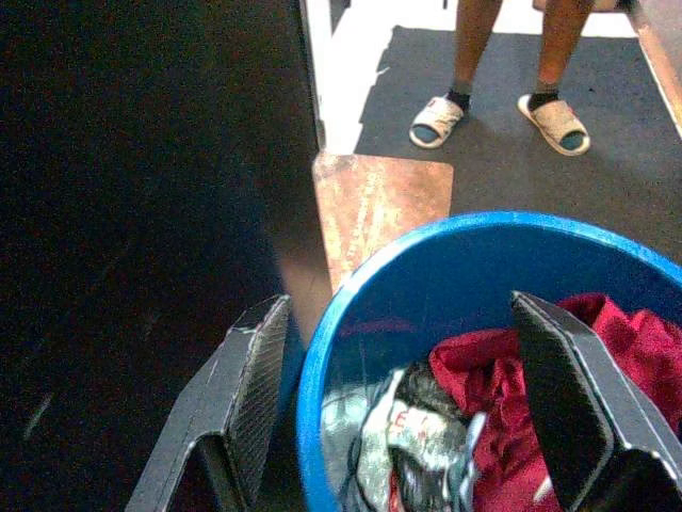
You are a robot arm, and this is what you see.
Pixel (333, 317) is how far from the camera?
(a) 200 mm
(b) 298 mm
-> (b) 298 mm
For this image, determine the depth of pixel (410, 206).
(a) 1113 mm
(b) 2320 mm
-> (a) 1113 mm
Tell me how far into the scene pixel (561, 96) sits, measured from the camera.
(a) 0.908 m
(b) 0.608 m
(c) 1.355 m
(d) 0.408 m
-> (c) 1.355 m
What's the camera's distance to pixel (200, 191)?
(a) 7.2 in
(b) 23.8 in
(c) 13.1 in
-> (a) 7.2 in
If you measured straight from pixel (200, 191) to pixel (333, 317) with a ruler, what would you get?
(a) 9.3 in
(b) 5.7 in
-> (b) 5.7 in
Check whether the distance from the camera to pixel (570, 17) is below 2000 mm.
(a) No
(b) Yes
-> (b) Yes
